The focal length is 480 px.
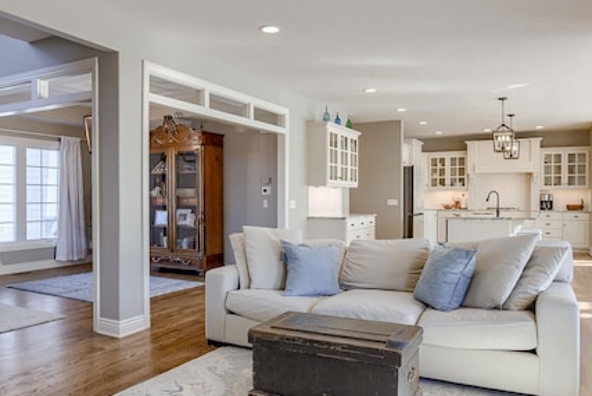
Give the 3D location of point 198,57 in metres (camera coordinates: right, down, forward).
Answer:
(-0.95, -1.38, 4.81)

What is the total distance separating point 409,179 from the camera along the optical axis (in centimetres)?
931

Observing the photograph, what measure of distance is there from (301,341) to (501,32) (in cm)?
328

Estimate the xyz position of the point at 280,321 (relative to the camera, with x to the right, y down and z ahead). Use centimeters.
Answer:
(-8, 70, 269)

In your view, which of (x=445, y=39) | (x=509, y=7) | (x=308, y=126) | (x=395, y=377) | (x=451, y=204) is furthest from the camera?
(x=451, y=204)

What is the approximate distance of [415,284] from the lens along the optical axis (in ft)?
11.5

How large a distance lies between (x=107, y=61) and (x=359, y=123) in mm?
5474

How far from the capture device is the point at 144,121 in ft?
13.8

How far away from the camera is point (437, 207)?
1134 centimetres

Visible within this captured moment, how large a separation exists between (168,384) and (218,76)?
3.22 metres

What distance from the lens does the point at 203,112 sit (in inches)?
188

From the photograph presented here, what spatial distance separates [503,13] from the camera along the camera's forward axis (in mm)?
3755

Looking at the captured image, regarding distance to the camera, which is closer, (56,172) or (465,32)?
(465,32)

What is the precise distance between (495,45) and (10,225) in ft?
23.0

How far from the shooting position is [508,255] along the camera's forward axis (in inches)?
121

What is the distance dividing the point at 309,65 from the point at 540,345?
3640 millimetres

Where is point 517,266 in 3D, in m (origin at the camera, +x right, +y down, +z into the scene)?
(1.40, 0.43, 3.00)

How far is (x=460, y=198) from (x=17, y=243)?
8.92 m

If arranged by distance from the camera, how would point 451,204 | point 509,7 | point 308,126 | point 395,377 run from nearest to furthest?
1. point 395,377
2. point 509,7
3. point 308,126
4. point 451,204

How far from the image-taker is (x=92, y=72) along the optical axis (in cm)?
411

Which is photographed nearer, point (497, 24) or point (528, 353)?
point (528, 353)

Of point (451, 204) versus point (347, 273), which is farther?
point (451, 204)

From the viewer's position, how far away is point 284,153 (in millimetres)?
6301
